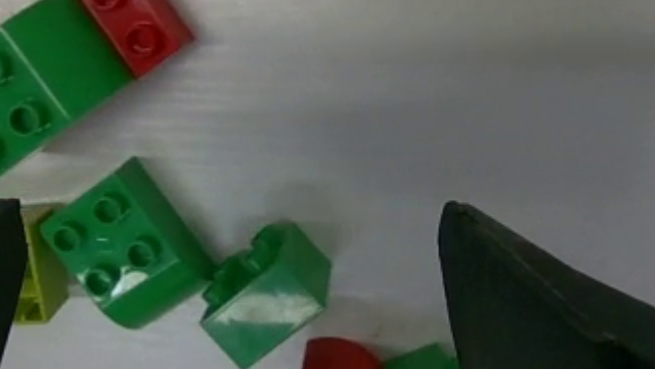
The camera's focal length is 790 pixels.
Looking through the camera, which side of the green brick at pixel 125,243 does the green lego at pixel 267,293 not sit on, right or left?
Left
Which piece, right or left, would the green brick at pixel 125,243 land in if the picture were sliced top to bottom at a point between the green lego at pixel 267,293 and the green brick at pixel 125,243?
Left
